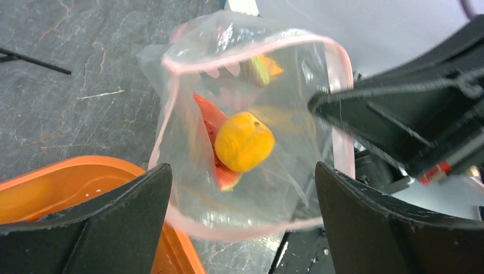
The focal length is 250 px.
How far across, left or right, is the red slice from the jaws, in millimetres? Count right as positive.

-34

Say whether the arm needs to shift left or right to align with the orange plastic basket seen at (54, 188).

left

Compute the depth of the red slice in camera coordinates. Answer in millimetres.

272

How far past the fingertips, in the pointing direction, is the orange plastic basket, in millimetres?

36

